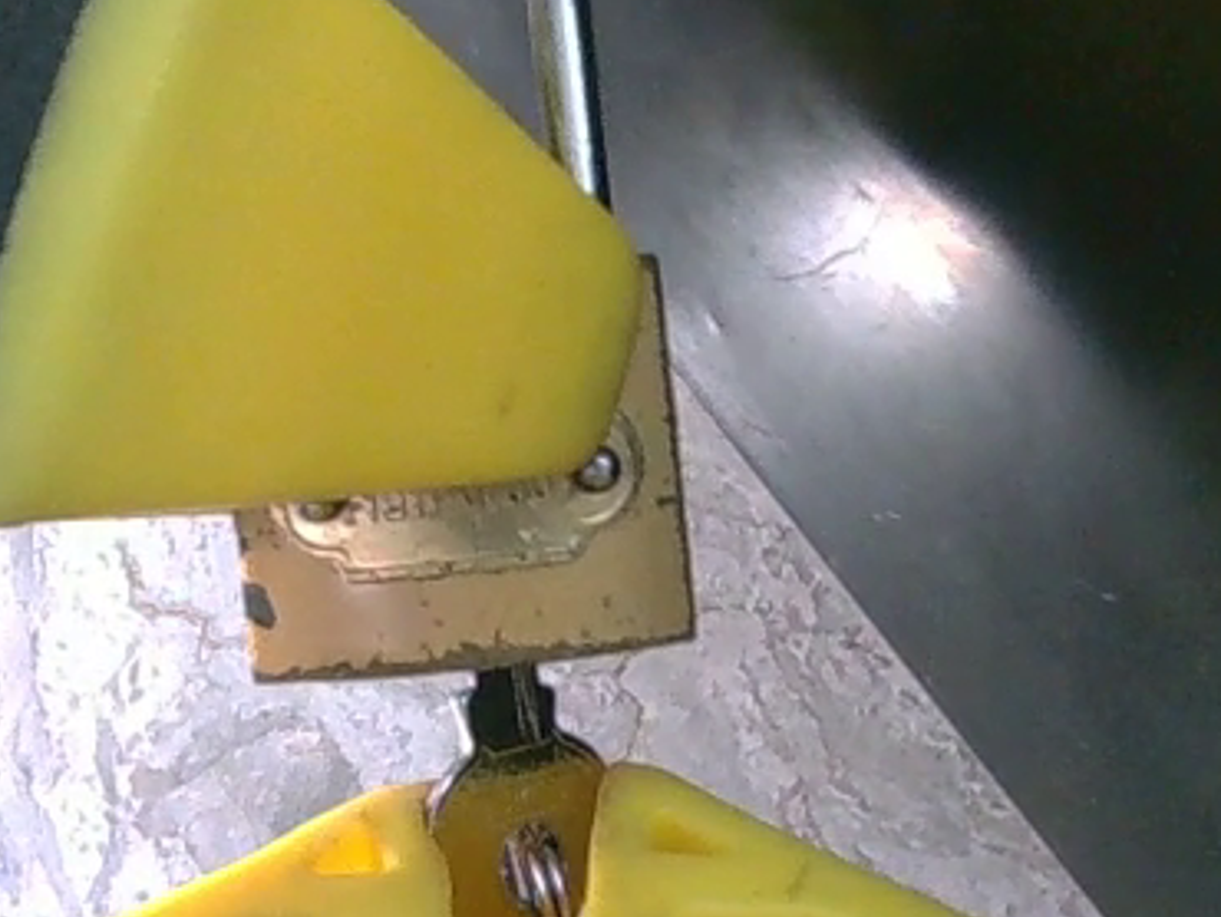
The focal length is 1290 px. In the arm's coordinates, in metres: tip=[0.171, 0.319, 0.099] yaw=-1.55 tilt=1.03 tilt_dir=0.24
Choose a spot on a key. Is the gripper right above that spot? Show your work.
Key: pixel (506, 842)
Spot straight below the gripper: (523, 852)
Offset right in the image ~ 0.002 m
Offset up in the image ~ 0.000 m
Image right, in the arm's axes = (cos(yaw), sin(yaw)) = (cos(-1.55), sin(-1.55)) = (0.021, -1.000)
Image up, in the arm's axes = (-sin(yaw), cos(yaw)) = (1.000, 0.021)
Move = offset right * image right + offset up * image up = 0.002 * (0.021, -1.000) + 0.000 * (1.000, 0.021) = (0.000, -0.002) m
New position = tip + move = (0.171, 0.319) + (0.000, -0.002) = (0.171, 0.317) m
Length of the move = sqrt(0.000**2 + (-0.002)**2) = 0.002 m
Lined up (within 0.02 m)? 0.002 < 0.02, so yes
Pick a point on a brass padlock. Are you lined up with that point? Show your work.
Brass padlock: pixel (480, 578)
Spot straight below the gripper: (523, 852)
Offset right in the image ~ 0.004 m
Offset up in the image ~ 0.014 m
Image right, in the arm's axes = (cos(yaw), sin(yaw)) = (cos(-1.55), sin(-1.55)) = (0.021, -1.000)
Image up, in the arm's axes = (-sin(yaw), cos(yaw)) = (1.000, 0.021)
Move = offset right * image right + offset up * image up = 0.004 * (0.021, -1.000) + 0.014 * (1.000, 0.021) = (0.014, -0.004) m
New position = tip + move = (0.171, 0.319) + (0.014, -0.004) = (0.185, 0.315) m
Length of the move = sqrt(0.014**2 + (-0.004)**2) = 0.015 m
Lined up (within 0.02 m)? 0.015 < 0.02, so yes
